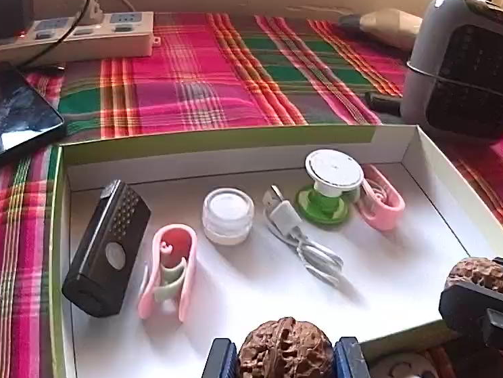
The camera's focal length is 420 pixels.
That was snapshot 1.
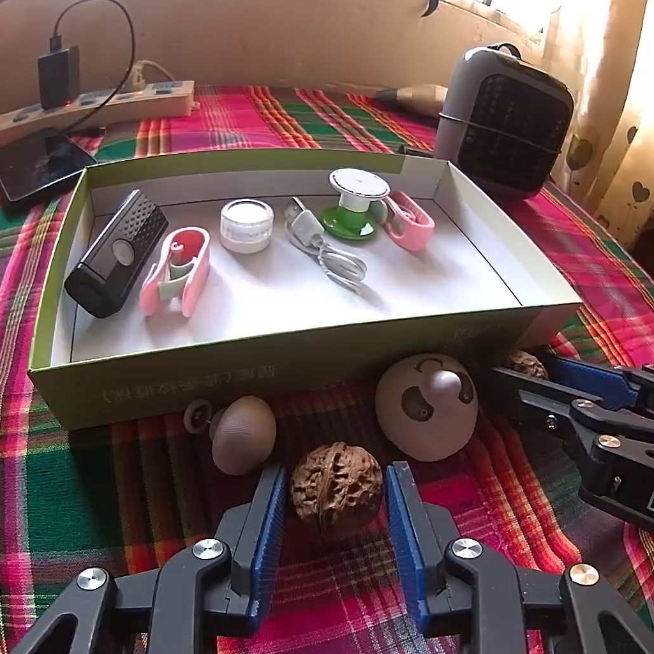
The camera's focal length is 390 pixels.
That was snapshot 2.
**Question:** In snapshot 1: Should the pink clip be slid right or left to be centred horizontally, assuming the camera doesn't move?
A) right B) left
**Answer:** A

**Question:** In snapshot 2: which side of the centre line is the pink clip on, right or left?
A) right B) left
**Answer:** B

